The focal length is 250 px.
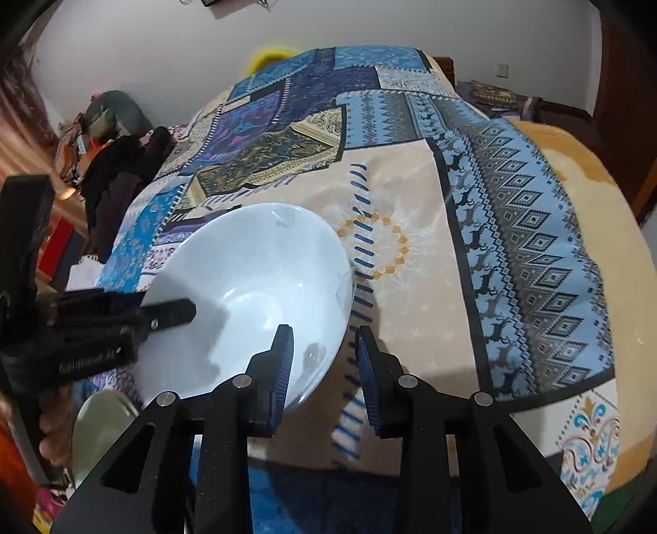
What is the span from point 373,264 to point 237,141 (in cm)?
37.4

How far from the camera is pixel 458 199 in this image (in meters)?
0.151

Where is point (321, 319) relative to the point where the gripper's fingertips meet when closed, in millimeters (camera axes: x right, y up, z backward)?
(-1, 11, -7)

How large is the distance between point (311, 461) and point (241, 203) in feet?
0.649

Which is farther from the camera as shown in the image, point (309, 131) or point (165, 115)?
point (165, 115)

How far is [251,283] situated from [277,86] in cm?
51.8

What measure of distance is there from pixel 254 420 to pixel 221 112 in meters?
0.669

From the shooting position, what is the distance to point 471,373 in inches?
4.07

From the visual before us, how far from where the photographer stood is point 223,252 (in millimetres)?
162

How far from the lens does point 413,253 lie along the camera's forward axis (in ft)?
0.512

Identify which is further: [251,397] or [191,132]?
[191,132]

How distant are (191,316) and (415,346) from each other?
0.446 feet

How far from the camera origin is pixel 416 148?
0.194m

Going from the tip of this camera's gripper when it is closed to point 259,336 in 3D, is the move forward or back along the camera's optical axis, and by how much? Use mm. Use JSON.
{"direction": "forward", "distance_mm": 23}

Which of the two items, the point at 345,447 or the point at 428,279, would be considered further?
the point at 428,279

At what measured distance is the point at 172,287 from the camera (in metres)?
0.145

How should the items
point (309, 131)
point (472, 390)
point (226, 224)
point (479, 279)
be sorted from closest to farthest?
point (472, 390) < point (479, 279) < point (226, 224) < point (309, 131)

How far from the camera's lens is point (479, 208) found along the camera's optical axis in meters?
0.139

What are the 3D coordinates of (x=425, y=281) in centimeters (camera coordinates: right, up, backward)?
(6.3, -0.5, -14.5)

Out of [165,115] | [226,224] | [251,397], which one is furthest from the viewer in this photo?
[165,115]

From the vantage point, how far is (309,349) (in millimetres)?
134

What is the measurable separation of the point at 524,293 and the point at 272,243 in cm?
15.7

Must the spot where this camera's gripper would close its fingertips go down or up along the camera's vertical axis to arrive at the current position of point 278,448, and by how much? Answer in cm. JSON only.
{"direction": "down", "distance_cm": 5.4}

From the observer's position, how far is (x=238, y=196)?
218 millimetres

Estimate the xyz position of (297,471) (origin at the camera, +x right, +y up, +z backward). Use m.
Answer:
(-0.012, -0.099, -0.098)

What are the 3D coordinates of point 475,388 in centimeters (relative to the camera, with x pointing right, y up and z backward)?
(7.5, -5.7, -9.8)

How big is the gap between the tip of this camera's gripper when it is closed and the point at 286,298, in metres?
0.042
